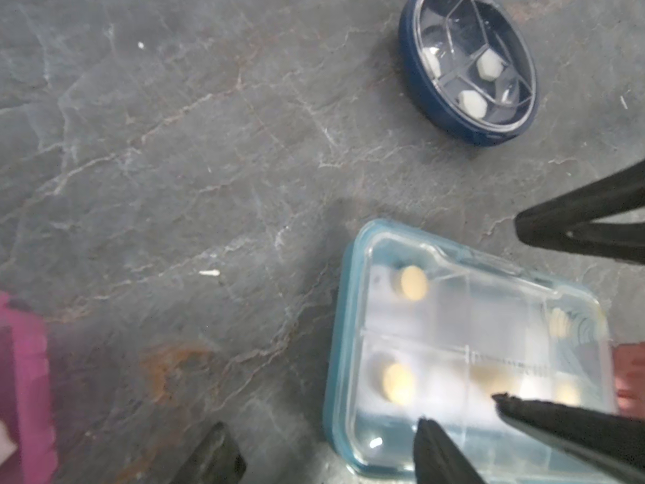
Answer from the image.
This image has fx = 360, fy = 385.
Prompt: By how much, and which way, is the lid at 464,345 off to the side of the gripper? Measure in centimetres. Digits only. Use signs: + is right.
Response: 5.0

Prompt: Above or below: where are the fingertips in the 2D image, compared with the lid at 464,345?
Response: below

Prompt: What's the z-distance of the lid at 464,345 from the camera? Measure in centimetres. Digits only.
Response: 12.6

